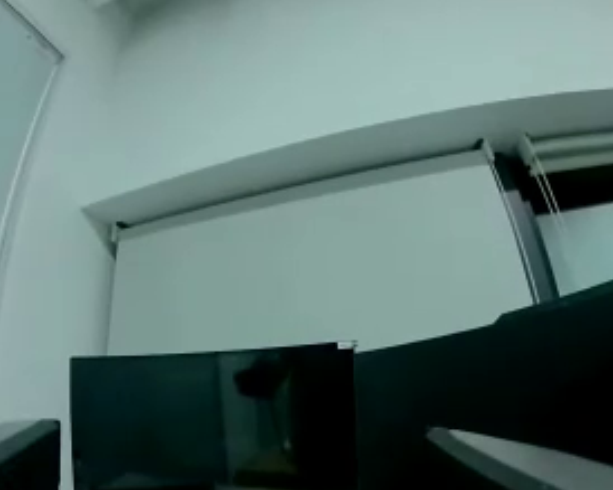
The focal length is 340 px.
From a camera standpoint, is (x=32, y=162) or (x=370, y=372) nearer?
(x=370, y=372)

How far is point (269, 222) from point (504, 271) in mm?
652

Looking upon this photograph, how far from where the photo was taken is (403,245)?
0.91 meters

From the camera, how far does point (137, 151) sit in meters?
1.06

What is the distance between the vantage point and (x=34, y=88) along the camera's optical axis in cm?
89.0

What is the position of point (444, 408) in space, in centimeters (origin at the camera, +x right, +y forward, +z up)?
(13.6, 30.1, -15.1)

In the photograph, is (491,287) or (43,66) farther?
(43,66)

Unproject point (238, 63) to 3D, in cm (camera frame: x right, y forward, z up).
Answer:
(-22.1, 112.2, 65.1)

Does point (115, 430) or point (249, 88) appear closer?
point (115, 430)

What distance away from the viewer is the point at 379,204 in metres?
0.96

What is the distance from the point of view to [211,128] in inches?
39.94

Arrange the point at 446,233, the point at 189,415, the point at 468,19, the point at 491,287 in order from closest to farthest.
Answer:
the point at 189,415 < the point at 491,287 < the point at 446,233 < the point at 468,19

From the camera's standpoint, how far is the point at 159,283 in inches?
39.84

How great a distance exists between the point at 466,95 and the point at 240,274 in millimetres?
795

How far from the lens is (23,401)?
65.1cm

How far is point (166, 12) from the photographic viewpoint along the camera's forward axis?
57.61 inches

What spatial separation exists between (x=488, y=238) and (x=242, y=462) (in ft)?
2.58

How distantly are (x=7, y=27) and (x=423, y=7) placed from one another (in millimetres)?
1416

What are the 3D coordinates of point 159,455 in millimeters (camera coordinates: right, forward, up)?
(-253, 507, -385)

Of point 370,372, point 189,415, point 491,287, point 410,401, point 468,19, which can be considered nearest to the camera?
point 410,401

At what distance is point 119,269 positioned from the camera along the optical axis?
1066mm

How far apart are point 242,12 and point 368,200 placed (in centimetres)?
99.1

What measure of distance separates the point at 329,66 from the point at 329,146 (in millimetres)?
292
